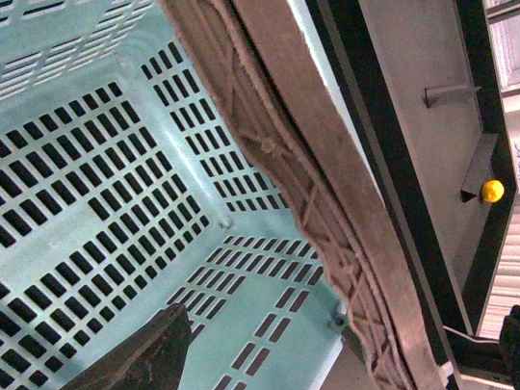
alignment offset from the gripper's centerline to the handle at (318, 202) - left: 6 millimeters, up: 26 millimeters
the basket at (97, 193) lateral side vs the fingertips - left
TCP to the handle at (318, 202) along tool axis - 15 millimeters
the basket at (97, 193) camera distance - 341 millimeters
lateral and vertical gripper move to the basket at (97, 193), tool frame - left: 196 millimeters, down: 69 millimeters
